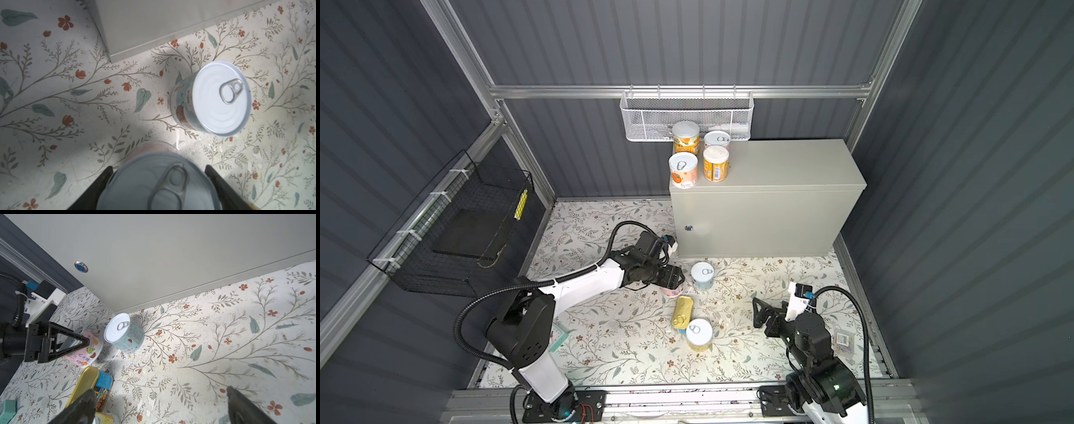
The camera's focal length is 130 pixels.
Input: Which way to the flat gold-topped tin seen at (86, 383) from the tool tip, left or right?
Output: left
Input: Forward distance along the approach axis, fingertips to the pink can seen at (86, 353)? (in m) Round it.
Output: 0.18 m
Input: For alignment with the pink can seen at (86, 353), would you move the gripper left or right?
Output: left
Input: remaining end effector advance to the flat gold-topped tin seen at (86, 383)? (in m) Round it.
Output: 0.14 m
